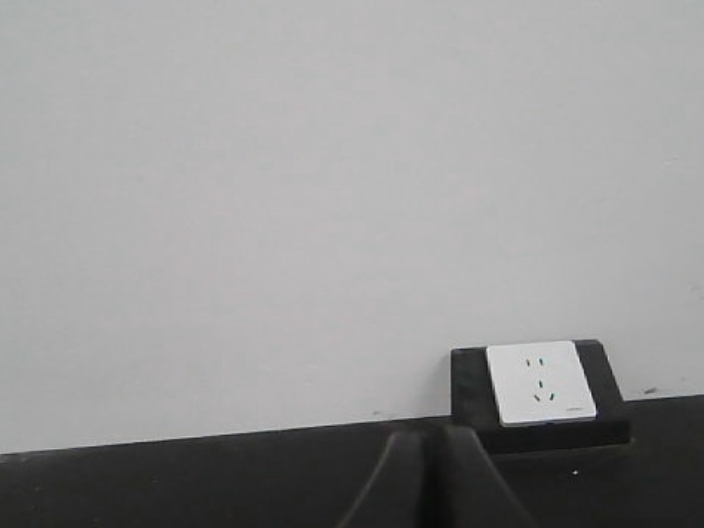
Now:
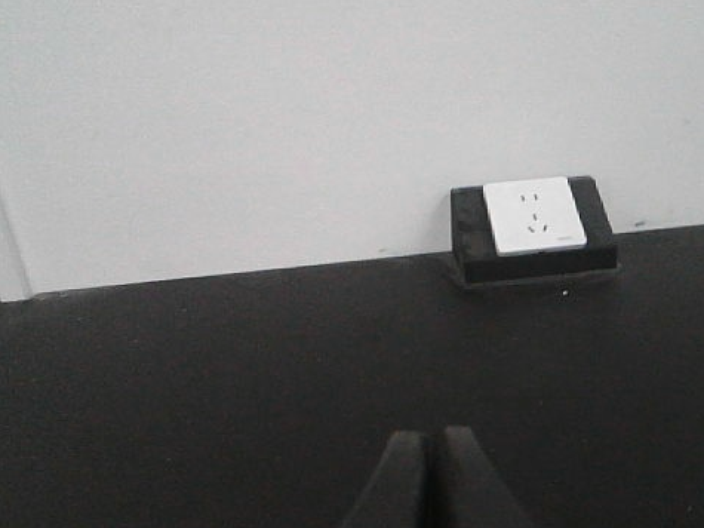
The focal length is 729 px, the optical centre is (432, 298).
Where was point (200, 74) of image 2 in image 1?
[194, 230]
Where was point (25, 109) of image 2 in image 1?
[6, 261]
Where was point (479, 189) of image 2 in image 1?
[481, 350]
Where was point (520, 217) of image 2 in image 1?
[525, 383]
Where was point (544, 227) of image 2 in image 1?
[551, 396]
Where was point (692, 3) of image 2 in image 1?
[698, 172]
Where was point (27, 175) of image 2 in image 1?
[0, 329]
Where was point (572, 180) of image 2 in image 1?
[579, 344]
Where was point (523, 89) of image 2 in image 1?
[527, 251]
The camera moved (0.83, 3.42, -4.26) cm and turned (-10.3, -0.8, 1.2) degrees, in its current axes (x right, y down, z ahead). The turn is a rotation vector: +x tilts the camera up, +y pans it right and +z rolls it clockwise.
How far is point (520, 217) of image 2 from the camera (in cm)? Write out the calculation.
In image 1: (525, 383)
Lens distortion: small
Corrected for the turn = (525, 383) rotated by (10.3, 0.8, -1.2) degrees = (535, 249)
Shift in y = 249 - 217 = 32 px
Pixels from centre = 249 - 298 = -49 px
Depth = (focal length · move down - pixels from centre · move ahead) / shift = (729 · 3.42 - (-49) · (-4.26)) / 32 = (2493.18 - 208.74) / 32 = 2284.44 / 32 = 71.4 cm
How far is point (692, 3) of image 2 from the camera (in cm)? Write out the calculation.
In image 1: (698, 172)
Lens distortion: small
Corrected for the turn = (698, 172) rotated by (10.3, 0.8, -1.2) degrees = (719, 24)
Shift in x = 719 - 692 = 27 px
Pixels from centre = 719 - 432 = 287 px
Depth = (focal length · move right - pixels from centre · move ahead) / shift = (729 · 0.83 - 287 · (-4.26)) / 27 = (605.07 - (-1222.62)) / 27 = 1827.69 / 27 = 67.7 cm
